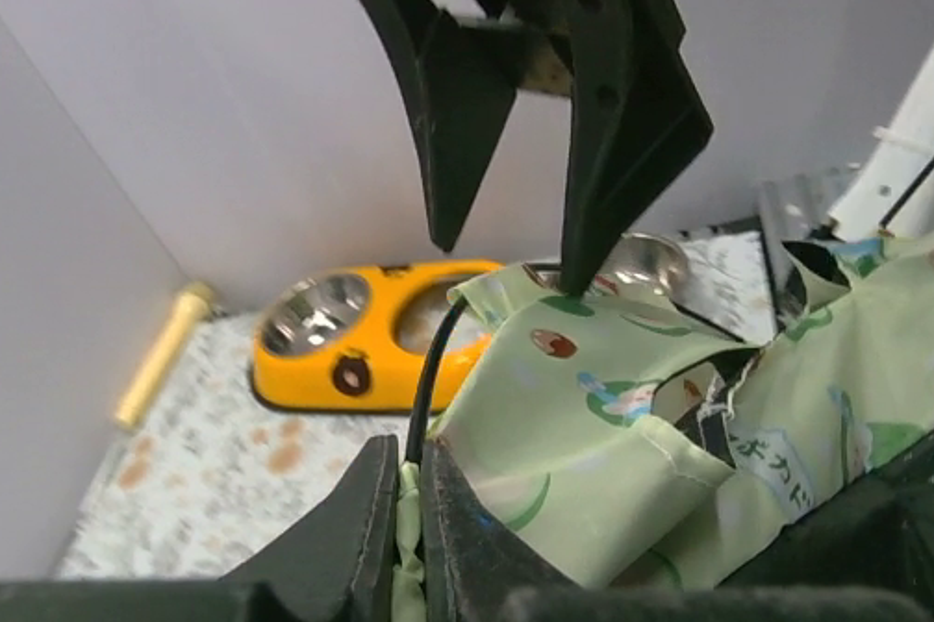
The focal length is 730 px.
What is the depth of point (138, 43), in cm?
77.3
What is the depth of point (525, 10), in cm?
25.5
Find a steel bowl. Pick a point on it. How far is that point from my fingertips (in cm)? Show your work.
Where the fingertips would meet: pixel (410, 457), depth: about 14.9 cm
Steel bowl: pixel (323, 308), depth: about 86.4 cm
Forward = object depth - fingertip depth = 86.4 - 14.9 = 71.5 cm
Right of the fingertips: about -11.0 cm
Down from the fingertips: about -9.1 cm
Straight-line distance = sqrt(forward^2 + right^2 + down^2) = sqrt(71.5^2 + (-11.0)^2 + (-9.1)^2) = 72.9 cm
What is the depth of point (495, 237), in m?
0.845
